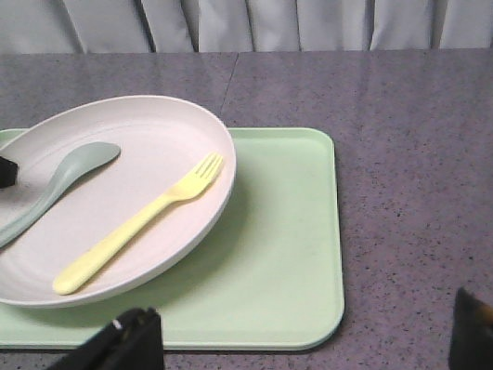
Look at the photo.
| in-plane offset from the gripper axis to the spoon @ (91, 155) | Left 20.3 centimetres / down 3.5 centimetres |
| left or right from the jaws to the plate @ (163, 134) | Left |
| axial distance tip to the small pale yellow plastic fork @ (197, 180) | 31.1 centimetres |
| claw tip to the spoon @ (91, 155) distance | 39.7 centimetres |
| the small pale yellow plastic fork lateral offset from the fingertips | Left 9.6 centimetres |
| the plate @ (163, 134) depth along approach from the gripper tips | 35.7 centimetres |
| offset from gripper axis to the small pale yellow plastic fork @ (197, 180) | Left 9.6 centimetres / down 5.1 centimetres |
